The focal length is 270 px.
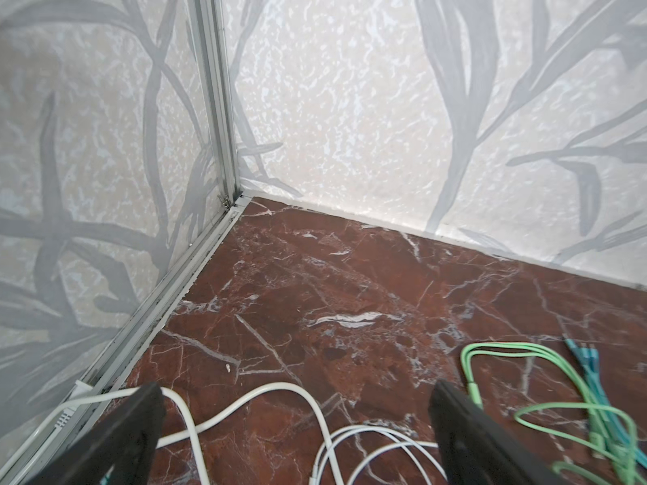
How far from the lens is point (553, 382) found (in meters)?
0.339

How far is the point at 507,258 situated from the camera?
1.555 ft

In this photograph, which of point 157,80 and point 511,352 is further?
point 511,352

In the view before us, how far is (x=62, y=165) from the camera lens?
0.787 ft

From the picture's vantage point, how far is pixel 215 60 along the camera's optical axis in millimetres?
404

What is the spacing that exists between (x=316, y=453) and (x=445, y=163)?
40.2 cm

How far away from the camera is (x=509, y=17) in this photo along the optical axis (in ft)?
1.081

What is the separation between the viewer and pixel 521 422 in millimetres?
302

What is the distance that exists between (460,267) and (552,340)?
0.431 ft

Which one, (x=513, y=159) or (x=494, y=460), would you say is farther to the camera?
(x=513, y=159)

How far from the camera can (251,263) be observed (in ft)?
1.310

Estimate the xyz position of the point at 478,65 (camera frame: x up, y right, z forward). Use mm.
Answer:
(207, 191, 361)

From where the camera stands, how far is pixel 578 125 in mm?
382

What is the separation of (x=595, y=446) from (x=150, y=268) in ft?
1.813

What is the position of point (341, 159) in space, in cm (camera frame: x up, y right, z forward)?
(13.4, 2.8, 47.5)

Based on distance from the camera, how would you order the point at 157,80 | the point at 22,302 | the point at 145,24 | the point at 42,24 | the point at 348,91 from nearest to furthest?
the point at 42,24 → the point at 22,302 → the point at 145,24 → the point at 157,80 → the point at 348,91

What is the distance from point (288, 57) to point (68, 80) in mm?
271

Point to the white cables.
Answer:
(267, 386)
